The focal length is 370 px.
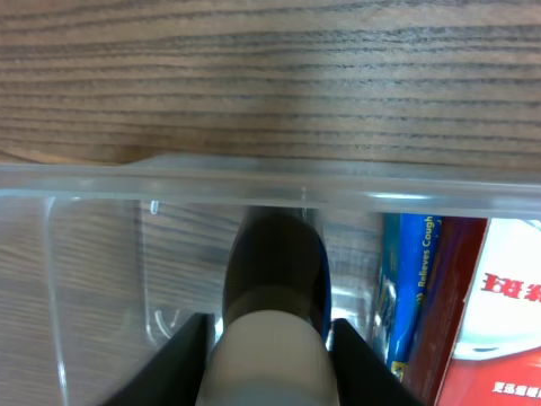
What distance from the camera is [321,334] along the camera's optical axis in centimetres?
9.4

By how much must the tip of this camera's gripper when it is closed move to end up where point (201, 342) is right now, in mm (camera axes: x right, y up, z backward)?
(-14, 3, 13)

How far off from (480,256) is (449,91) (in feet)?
0.272

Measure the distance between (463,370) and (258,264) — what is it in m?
0.077

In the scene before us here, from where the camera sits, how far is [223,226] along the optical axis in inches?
7.21

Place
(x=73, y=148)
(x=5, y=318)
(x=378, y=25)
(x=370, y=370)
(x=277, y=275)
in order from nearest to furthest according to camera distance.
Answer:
(x=370, y=370) → (x=277, y=275) → (x=378, y=25) → (x=73, y=148) → (x=5, y=318)

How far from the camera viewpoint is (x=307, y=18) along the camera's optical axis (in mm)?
158

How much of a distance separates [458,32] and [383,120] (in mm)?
47

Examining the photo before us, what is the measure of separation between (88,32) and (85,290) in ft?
0.430

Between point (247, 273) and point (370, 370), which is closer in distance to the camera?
point (370, 370)

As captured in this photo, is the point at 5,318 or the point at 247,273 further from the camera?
the point at 5,318

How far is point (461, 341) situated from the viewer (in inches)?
4.62

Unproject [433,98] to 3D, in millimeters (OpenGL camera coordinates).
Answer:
(72, 46, -163)

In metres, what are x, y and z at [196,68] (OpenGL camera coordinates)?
(-0.034, 0.061, -0.166)

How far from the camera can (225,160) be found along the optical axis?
0.574 ft

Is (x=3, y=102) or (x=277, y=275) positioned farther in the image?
(x=3, y=102)

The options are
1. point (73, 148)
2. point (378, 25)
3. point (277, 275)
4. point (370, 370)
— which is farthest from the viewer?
point (73, 148)

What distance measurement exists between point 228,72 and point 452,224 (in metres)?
0.113

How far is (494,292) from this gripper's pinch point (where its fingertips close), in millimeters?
73

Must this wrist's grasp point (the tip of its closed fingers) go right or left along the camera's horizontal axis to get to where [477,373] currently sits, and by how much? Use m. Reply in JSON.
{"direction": "right", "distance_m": 0.069}

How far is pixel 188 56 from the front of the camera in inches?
6.49

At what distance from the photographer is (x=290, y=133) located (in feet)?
0.559

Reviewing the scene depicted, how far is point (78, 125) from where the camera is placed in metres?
0.175

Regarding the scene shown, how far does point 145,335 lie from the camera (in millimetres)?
202

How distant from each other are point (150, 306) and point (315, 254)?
0.120 m

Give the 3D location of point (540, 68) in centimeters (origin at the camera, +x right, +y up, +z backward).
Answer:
(11.6, 5.8, -15.7)

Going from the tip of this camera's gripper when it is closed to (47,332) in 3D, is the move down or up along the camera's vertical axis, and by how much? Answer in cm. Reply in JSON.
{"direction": "down", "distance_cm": 4.0}
